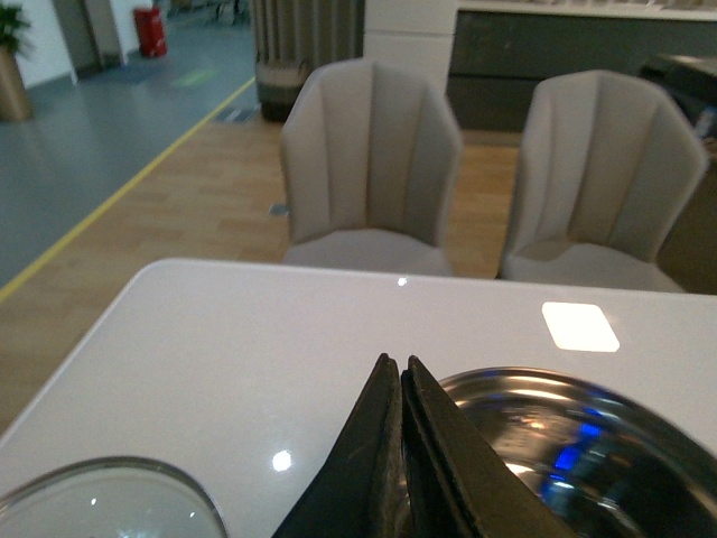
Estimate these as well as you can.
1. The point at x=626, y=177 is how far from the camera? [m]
Approximately 1.127 m.
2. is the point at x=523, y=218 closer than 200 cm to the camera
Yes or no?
Yes.
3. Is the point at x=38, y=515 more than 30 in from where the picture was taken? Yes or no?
No.
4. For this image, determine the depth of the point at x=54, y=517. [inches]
14.6 in, roughly.
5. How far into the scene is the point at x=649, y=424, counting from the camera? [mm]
I'd say 294 mm.
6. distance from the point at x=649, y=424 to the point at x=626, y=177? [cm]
I get 102.7 cm.
